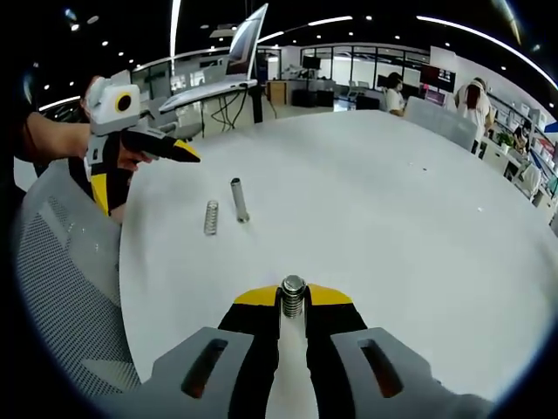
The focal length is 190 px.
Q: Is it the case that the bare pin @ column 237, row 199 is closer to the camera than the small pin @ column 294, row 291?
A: No
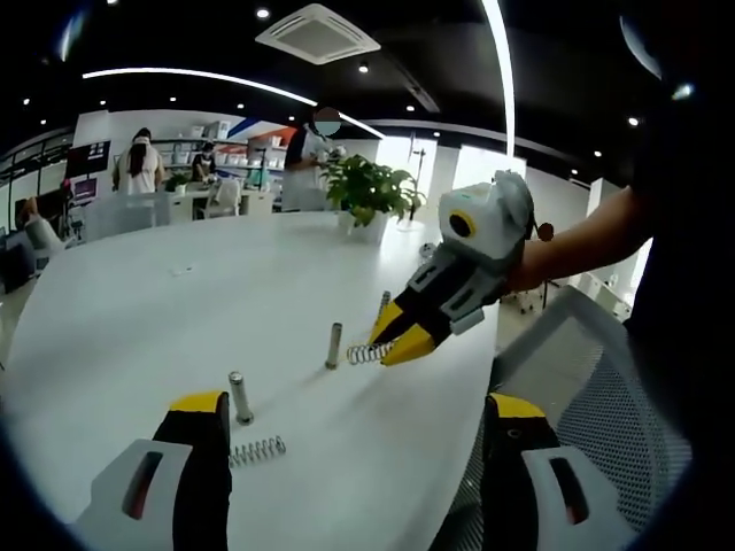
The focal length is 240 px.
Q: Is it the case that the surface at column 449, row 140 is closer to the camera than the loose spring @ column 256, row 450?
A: No
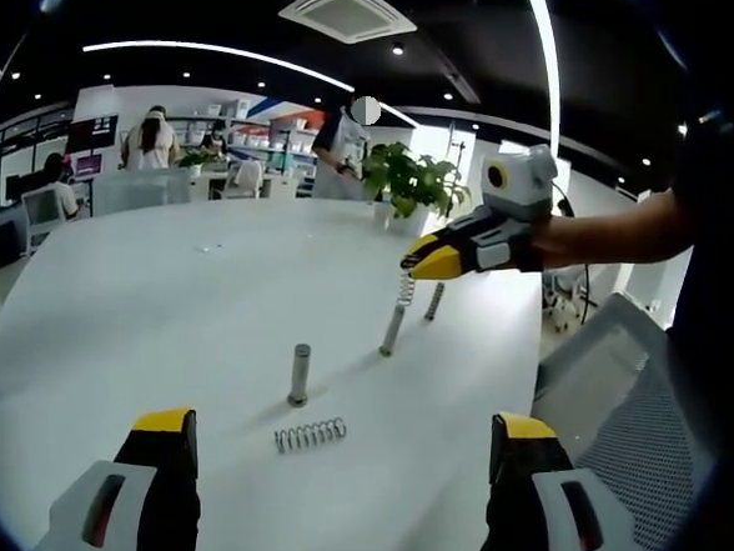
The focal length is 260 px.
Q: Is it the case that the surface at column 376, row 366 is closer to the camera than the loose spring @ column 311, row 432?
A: No
